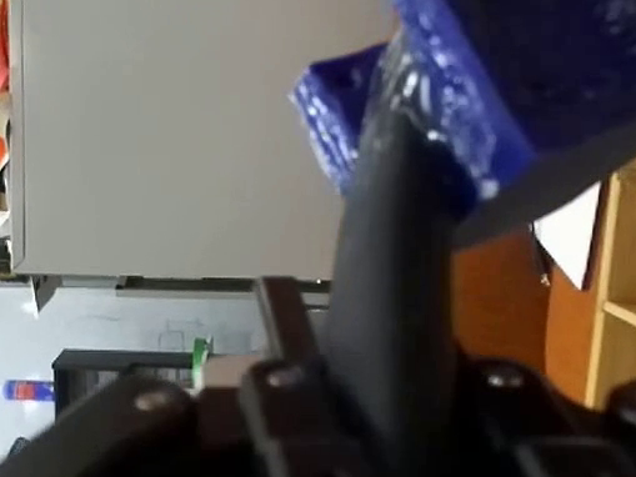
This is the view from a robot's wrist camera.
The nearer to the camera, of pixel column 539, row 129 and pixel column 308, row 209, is pixel column 539, row 129.
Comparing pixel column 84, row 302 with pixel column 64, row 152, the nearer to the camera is pixel column 64, row 152.
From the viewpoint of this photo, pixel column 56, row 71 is 112.7 centimetres away.
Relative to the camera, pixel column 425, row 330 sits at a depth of 12.8 centimetres.
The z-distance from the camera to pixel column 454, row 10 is 13.9 centimetres.
